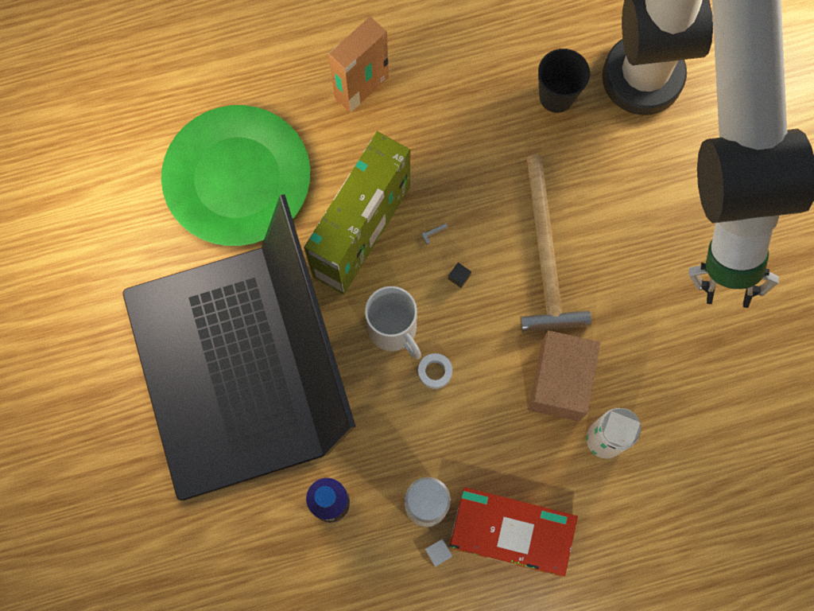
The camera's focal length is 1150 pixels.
- depth reading for the jar near (614, 433) (metres): 1.66
- the point at (284, 138) distance to camera (metres): 1.91
- the laptop near (239, 365) observed depth (metres): 1.82
- the box near (359, 64) observed depth (metres): 1.80
- the point at (98, 11) distance to camera (metres): 1.98
- the point at (652, 405) depth estimate (metres): 1.82
